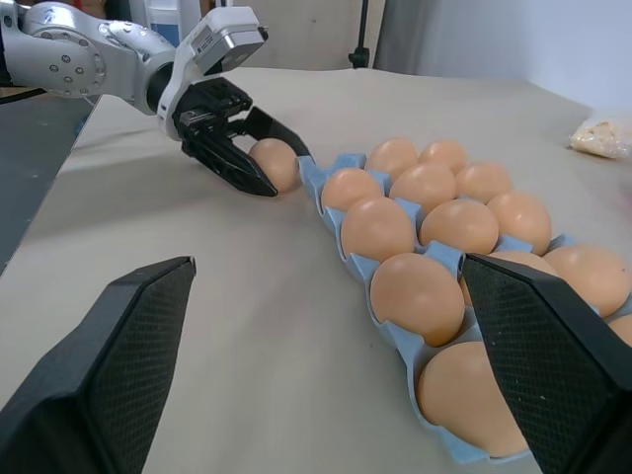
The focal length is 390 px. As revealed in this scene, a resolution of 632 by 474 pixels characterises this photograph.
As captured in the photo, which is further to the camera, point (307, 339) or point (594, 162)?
point (594, 162)

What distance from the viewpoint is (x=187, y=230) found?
28.0cm

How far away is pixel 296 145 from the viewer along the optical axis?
1.136 ft

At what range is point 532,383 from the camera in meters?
0.07

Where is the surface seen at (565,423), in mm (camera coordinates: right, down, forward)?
(42, 31, 63)

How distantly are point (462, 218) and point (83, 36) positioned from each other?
300 mm

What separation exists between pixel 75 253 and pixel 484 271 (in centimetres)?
24.9

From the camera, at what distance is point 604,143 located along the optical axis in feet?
1.52

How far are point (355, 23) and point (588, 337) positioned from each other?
1.11 metres

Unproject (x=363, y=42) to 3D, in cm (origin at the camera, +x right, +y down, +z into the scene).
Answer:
(14.4, -51.4, 102.5)

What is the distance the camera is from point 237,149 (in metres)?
0.30

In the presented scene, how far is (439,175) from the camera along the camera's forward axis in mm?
268

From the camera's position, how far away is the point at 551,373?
67 mm

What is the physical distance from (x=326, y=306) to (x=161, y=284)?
15.8 centimetres

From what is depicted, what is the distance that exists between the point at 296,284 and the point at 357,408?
8.7cm

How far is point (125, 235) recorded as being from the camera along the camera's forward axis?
0.27m

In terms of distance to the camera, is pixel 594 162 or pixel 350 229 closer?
pixel 350 229

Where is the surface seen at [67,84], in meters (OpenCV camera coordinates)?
(-0.189, -0.119, 0.301)

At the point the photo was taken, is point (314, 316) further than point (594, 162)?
No

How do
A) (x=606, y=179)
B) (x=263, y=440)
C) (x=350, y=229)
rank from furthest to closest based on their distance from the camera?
(x=606, y=179) > (x=350, y=229) > (x=263, y=440)

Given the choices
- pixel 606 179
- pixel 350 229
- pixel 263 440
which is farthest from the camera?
pixel 606 179

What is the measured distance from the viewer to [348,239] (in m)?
0.22

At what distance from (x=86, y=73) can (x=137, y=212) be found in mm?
118
